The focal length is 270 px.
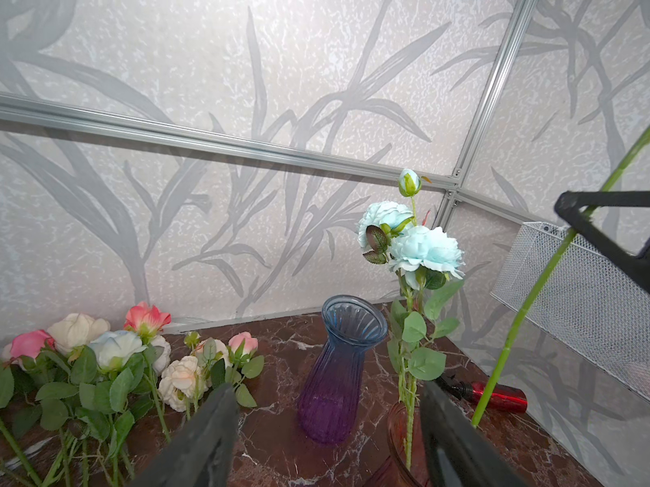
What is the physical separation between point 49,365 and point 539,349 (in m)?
0.981

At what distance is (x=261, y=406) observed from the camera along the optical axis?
0.499m

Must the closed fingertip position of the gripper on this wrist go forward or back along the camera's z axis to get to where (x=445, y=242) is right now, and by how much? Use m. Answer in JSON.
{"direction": "forward", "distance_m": 0.173}

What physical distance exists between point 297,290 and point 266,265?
4.90 inches

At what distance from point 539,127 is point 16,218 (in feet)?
3.494

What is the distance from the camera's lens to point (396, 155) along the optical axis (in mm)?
719

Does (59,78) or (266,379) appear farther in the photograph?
(266,379)

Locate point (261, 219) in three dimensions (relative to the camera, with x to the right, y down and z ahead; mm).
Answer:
(-145, -51, 627)

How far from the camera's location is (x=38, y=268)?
0.477 m

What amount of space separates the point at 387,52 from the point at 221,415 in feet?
2.265

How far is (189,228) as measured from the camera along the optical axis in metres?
0.564

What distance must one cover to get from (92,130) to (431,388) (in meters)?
0.529

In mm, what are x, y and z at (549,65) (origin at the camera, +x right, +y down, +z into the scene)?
(537, -400, 646)

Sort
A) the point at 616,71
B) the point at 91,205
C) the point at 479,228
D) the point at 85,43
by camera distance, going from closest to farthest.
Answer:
1. the point at 85,43
2. the point at 91,205
3. the point at 616,71
4. the point at 479,228

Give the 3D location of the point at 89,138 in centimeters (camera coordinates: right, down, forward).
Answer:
(-37.3, -15.6, 43.6)

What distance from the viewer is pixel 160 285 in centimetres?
58.5

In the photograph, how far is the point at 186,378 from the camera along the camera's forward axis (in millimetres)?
459

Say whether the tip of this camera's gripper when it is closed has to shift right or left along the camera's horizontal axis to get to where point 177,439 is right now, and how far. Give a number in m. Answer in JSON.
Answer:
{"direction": "left", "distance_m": 0.038}

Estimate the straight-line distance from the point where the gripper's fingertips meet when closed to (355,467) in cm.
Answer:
45.6

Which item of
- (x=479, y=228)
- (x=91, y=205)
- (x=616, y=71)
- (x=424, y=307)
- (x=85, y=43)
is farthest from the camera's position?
(x=479, y=228)

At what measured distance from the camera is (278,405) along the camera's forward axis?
0.510m

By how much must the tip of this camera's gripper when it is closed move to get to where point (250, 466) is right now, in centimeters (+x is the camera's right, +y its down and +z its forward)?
(-11.3, 26.4, 32.0)

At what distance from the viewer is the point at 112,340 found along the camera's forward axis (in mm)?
423

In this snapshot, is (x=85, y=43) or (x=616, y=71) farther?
(x=616, y=71)

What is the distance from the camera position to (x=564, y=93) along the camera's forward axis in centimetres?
62.0

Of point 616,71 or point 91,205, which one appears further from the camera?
point 616,71

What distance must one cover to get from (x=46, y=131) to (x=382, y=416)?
2.362 ft
